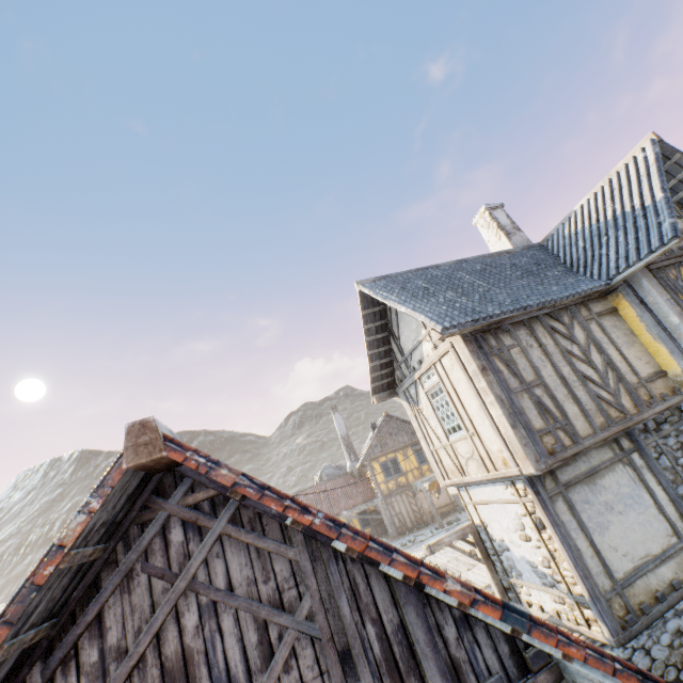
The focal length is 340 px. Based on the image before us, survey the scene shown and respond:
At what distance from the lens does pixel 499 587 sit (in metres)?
8.46

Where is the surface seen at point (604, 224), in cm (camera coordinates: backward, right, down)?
(-924, 712, -316)

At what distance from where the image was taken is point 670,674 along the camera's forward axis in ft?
18.4

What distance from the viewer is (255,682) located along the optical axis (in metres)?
2.58

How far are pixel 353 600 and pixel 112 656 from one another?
1833mm

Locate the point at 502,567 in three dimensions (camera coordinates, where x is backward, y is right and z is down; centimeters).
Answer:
(-836, 393, 553)

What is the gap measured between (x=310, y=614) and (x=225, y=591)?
0.72 meters

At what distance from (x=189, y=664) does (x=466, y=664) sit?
7.34 feet

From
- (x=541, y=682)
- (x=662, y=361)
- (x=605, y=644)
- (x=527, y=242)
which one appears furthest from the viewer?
(x=527, y=242)

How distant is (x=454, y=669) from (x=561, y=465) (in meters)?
5.63

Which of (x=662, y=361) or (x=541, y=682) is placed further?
(x=662, y=361)

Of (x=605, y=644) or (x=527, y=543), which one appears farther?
(x=527, y=543)

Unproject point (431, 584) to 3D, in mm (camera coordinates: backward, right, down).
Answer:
(-2492, 658, 1772)

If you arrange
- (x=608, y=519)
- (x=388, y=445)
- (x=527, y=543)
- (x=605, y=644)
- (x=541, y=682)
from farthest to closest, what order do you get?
(x=388, y=445) > (x=527, y=543) > (x=608, y=519) > (x=605, y=644) > (x=541, y=682)

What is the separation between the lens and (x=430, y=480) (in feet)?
81.0

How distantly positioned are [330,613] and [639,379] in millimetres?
8533

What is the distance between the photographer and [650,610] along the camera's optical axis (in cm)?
614

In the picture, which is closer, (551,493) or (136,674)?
(136,674)

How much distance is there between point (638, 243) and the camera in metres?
7.79

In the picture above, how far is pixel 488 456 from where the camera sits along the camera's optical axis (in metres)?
7.48

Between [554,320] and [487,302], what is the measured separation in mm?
1798

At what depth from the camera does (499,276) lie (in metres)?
9.80

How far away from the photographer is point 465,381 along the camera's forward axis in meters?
7.62
